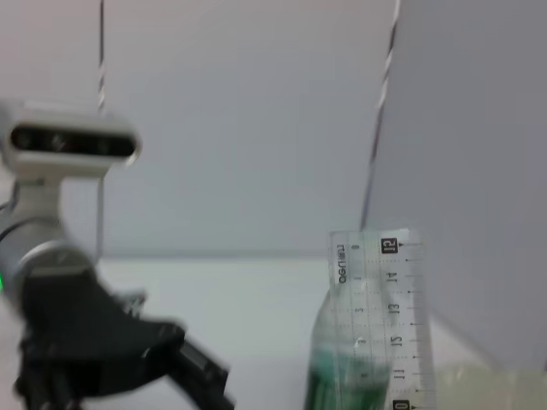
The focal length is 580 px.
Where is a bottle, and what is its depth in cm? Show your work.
Location: (348, 382)
Edges: (308, 376), (387, 386)
Apparent size = √((387 - 308)² + (386 - 376)²) = 80 px
Real size ≈ 5.5 cm
Distance = focal length · real size / apparent size = 580 · 5.5 / 80 = 39.9 cm
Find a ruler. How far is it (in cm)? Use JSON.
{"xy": [376, 266], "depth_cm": 39.5}
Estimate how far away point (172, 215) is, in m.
0.843
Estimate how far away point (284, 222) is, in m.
0.886
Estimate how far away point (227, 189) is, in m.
0.848
